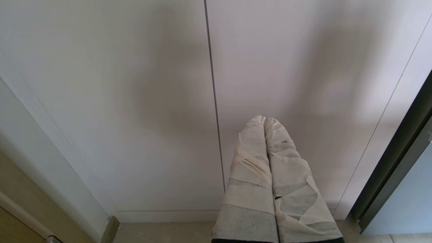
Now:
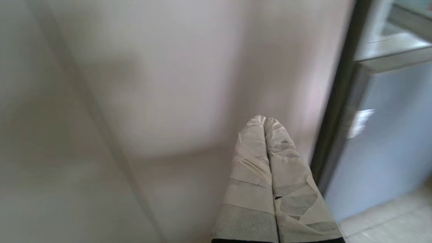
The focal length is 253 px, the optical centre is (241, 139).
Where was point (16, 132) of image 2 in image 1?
[164, 64]
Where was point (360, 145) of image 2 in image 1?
out of view
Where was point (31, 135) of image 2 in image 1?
[172, 69]
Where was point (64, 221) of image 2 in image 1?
[166, 148]
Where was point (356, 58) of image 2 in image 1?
out of view
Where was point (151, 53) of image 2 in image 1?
[275, 20]
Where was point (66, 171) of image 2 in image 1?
[182, 105]
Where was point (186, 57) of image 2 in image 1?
[301, 28]
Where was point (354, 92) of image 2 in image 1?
out of view
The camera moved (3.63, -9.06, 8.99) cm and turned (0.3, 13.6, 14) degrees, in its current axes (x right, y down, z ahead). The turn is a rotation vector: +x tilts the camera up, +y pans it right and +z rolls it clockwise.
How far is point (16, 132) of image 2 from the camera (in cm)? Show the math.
In image 1: (164, 64)
Lens distortion: small
Corrected for the turn = (164, 64) rotated by (-0.3, -13.6, -14) degrees = (74, 88)
Disparity in x = 74 - 16 = 58 px
Pixels from centre = 74 - 241 = -167 px
Depth = (focal length * move right - pixels from centre * move ahead) / disparity = (253 * 3.63 - (-167) * 8.99) / 58 = (918.39 - (-1501.33)) / 58 = 2419.72 / 58 = 41.7 cm
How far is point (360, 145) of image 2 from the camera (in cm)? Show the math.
In image 1: out of view, so can't triangulate
Depth by eye: about 73.1 cm
